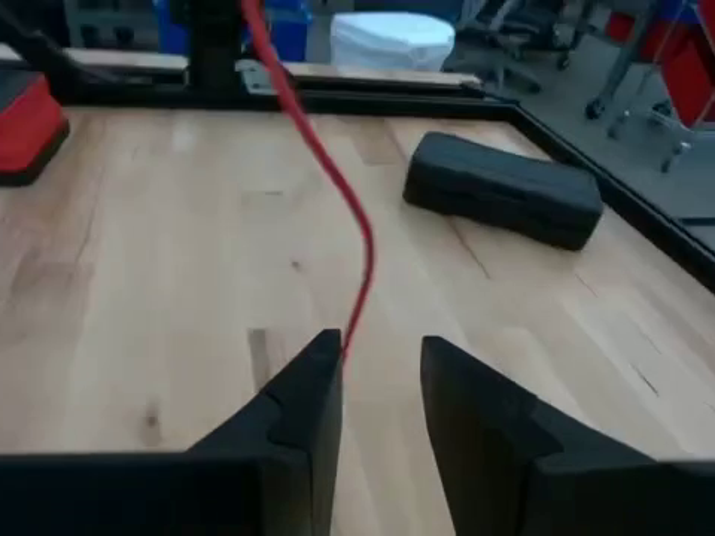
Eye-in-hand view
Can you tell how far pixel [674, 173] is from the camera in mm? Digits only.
2594
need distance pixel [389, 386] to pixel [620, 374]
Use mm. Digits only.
148
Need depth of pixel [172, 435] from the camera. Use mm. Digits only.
221
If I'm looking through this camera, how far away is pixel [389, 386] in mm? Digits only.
264
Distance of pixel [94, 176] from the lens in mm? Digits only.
382
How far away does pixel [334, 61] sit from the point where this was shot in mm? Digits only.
1635
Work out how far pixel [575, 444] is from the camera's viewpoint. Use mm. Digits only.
62
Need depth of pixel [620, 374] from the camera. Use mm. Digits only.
300
